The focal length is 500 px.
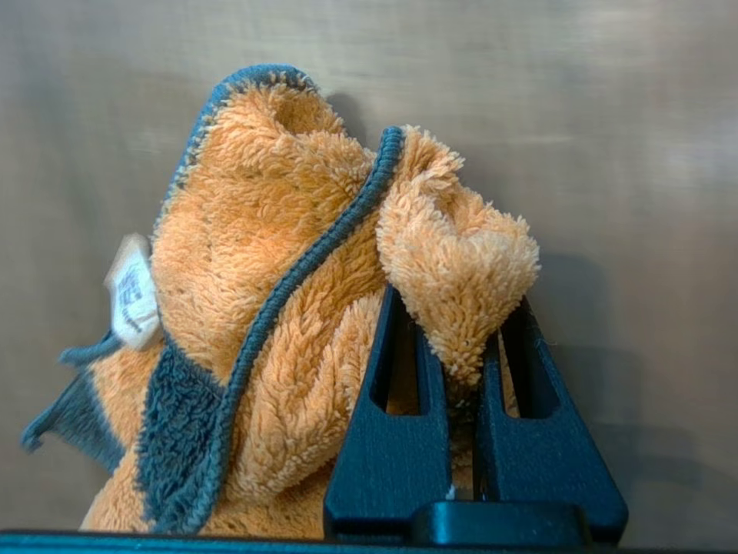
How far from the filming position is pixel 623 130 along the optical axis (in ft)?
0.333

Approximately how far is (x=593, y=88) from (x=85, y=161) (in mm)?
177

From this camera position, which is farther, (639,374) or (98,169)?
(98,169)

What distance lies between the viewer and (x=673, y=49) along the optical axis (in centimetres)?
9.5

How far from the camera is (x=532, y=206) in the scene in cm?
11.4

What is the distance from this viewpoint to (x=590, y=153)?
10.5 centimetres

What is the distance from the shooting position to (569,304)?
11.6cm

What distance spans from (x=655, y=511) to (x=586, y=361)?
4.3 centimetres

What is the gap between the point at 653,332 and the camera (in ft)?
0.356

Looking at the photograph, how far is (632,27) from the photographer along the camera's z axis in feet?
0.318

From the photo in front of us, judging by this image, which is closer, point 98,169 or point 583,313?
point 583,313

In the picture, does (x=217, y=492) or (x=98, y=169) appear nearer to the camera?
(x=217, y=492)

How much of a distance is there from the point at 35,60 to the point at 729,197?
227 mm

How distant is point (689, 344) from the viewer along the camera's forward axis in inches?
4.18

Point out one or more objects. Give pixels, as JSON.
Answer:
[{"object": "cloth", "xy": [264, 255]}]

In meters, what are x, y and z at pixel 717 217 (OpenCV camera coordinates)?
(0.074, -0.013, 0.099)

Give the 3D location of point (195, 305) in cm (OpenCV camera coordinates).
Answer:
(-4.1, 0.7, 12.2)
